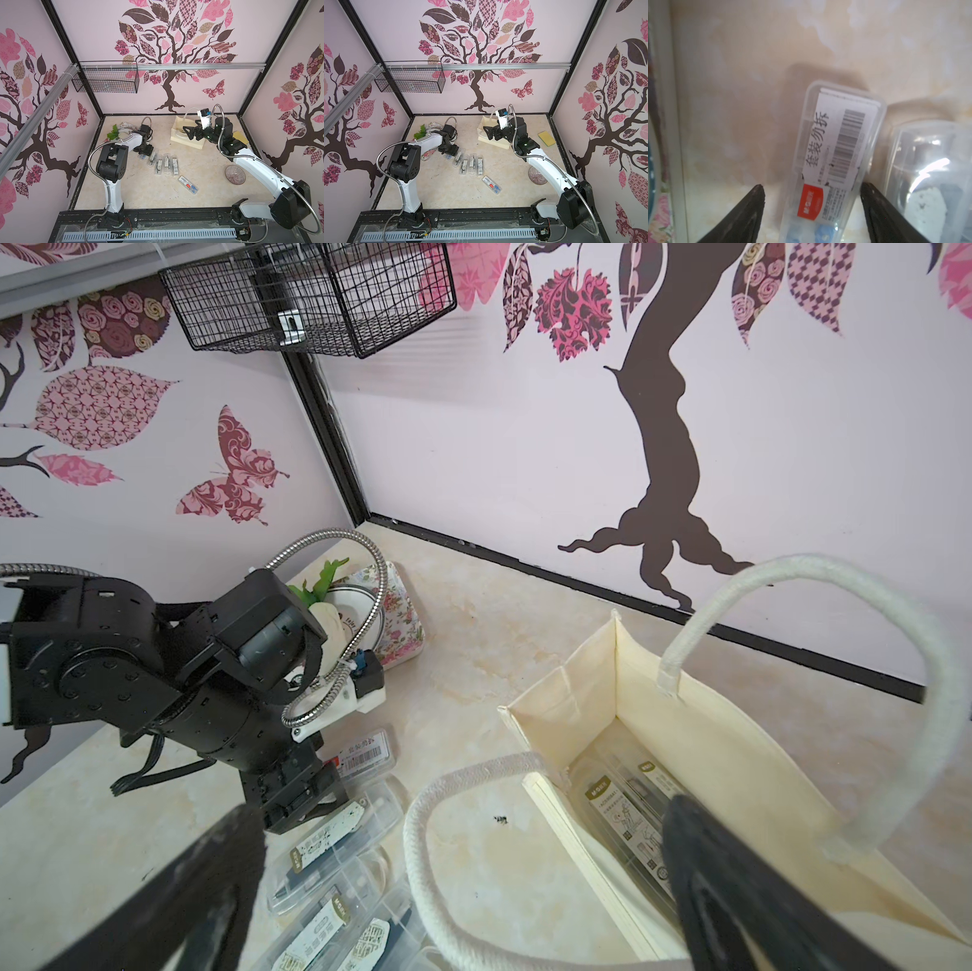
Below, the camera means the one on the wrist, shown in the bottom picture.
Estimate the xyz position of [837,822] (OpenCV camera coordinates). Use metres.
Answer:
(0.180, 0.104, 0.226)

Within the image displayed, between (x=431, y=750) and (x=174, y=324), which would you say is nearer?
(x=431, y=750)

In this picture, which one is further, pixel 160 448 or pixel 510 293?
pixel 160 448

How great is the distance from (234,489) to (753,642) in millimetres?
774

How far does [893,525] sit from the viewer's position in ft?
1.24

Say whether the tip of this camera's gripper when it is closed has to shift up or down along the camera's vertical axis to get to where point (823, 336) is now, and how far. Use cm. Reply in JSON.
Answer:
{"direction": "up", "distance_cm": 24.6}

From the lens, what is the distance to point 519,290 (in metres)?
0.43

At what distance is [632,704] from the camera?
36.6 centimetres

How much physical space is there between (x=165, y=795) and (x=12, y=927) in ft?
0.49

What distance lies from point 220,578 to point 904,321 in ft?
2.80

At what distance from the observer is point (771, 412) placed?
377mm

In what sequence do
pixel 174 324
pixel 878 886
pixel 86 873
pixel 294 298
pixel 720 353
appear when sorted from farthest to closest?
pixel 174 324 → pixel 294 298 → pixel 86 873 → pixel 720 353 → pixel 878 886

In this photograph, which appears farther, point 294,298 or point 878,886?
point 294,298

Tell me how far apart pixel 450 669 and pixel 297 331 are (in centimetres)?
42.6

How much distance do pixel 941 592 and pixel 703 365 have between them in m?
0.28

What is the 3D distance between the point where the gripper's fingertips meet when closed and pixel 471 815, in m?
0.33

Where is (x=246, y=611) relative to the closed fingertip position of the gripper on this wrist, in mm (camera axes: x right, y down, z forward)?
(-162, -45, 176)

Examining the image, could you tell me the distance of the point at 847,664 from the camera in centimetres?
45.1

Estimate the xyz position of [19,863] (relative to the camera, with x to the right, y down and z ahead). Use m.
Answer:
(-0.512, 0.264, 0.426)

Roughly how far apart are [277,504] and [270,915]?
23.12 inches

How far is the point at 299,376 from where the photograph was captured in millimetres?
664

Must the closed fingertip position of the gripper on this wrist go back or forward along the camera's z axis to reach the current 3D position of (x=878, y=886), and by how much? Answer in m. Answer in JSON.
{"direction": "forward", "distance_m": 0.123}

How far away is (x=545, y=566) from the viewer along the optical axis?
63.0cm

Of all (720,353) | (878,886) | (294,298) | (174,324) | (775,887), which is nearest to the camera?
(775,887)

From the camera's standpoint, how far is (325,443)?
73.5 cm

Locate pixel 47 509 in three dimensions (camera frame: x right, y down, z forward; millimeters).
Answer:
(-561, -115, 484)

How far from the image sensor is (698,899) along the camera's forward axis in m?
0.09
